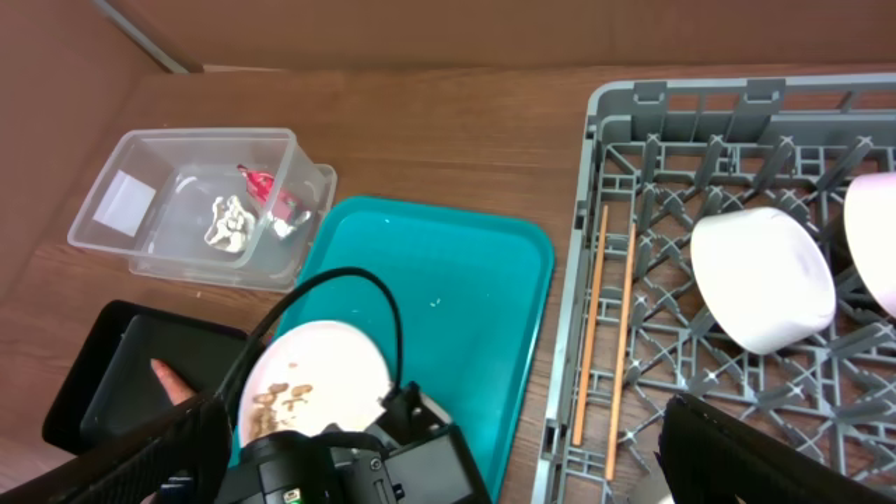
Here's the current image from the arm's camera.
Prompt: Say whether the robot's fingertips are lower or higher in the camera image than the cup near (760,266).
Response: Lower.

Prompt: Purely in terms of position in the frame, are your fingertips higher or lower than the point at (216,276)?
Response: Lower.

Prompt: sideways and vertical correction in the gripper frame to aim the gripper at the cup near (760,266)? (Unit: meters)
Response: 0.23 m right and 0.08 m down.

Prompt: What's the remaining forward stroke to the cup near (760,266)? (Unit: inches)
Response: Approximately 9 in.

